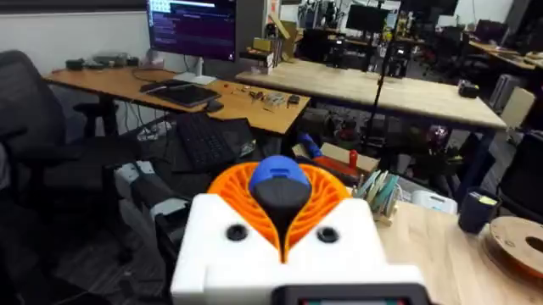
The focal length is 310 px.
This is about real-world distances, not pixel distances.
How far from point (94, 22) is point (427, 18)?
16.861 feet

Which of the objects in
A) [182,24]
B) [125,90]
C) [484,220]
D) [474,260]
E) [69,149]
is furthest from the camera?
[182,24]

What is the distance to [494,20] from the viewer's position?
5.13 metres

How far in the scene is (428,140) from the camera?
2.48 metres

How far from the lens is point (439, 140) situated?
245.5 centimetres

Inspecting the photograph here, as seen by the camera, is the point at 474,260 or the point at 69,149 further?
the point at 69,149

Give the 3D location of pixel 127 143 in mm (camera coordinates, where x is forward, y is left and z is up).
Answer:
(1913, 909, 26)

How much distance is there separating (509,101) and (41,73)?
471.7 centimetres

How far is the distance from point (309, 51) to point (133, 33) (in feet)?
7.20

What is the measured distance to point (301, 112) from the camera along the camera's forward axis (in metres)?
1.81

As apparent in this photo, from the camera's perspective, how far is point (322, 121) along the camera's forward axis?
2857mm

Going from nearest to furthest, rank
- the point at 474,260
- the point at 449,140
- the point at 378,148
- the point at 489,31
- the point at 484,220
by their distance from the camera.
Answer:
the point at 474,260, the point at 484,220, the point at 378,148, the point at 449,140, the point at 489,31

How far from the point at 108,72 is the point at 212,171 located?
1.63 metres

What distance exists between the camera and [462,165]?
2381 millimetres

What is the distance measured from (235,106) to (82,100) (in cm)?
137.5

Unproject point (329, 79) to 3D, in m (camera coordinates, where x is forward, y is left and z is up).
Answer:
(2.552, -0.448, 0.565)

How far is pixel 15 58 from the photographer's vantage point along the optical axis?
1.62m

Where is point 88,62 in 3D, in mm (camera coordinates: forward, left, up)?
(2214, 1333, 613)

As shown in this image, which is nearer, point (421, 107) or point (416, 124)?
point (421, 107)

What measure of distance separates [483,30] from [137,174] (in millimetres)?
6355

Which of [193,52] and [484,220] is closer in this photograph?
[484,220]

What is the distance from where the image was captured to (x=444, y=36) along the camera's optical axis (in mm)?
5351

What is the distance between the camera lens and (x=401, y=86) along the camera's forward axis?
8.359 feet
